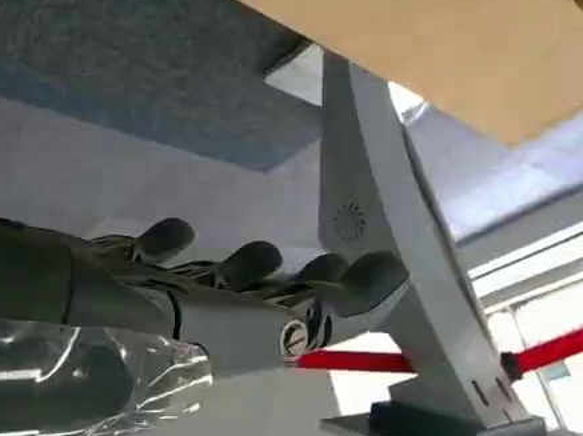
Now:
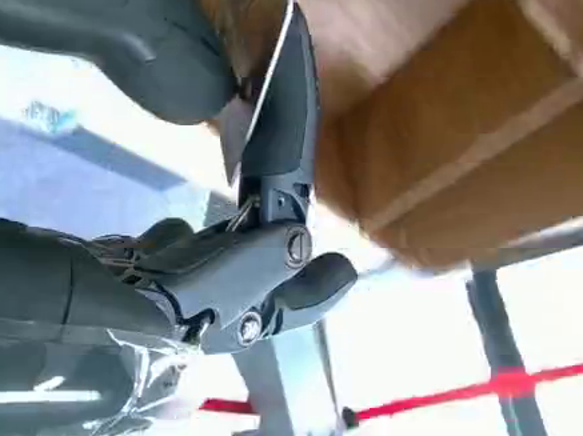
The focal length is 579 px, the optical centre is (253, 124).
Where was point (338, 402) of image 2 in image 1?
[496, 348]
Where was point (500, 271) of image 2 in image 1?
out of view
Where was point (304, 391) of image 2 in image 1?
[459, 337]
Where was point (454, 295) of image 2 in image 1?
out of view
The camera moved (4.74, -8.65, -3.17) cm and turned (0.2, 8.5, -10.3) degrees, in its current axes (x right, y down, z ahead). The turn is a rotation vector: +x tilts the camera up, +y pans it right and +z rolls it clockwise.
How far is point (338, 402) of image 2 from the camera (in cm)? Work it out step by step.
In image 1: (496, 348)
Lens distortion: small
Without the rotation = (496, 348) rotated by (-0.2, -8.5, 10.3) degrees = (360, 371)
Shift in y = 371 − 402 = -31 px
Pixels from centre = 371 − 124 = 247 px
Depth = (focal length × move down − pixels from centre × move ahead) / shift = (579 × (-8.65) − 247 × (-3.17)) / (-31) = (-5008.35 − (-782.99)) / (-31) = -4225.36 / (-31) = 136.3 cm
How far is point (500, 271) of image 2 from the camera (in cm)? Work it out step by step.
In image 1: out of view, so can't triangulate
Depth ≈ 344.4 cm
